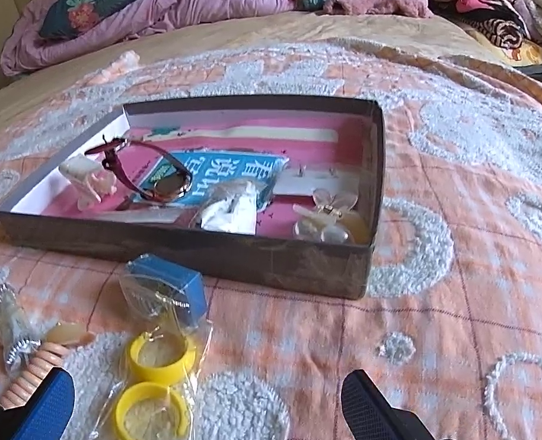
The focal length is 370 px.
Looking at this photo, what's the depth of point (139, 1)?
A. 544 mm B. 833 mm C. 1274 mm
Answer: C. 1274 mm
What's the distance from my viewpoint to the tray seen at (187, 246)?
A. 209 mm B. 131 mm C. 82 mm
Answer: A. 209 mm
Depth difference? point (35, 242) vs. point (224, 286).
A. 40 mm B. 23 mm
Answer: A. 40 mm
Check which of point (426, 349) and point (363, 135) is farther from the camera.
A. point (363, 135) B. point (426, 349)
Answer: A. point (363, 135)
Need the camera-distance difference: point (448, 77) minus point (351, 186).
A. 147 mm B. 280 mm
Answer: B. 280 mm
